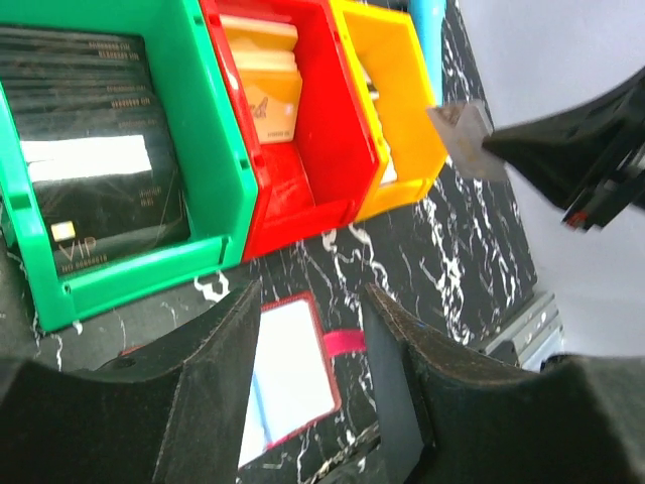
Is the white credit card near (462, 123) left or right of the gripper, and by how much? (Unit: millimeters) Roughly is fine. Right 119 millimeters
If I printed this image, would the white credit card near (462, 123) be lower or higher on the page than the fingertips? Higher
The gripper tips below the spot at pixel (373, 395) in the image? No
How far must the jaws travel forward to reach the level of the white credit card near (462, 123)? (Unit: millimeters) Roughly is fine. 196 millimeters
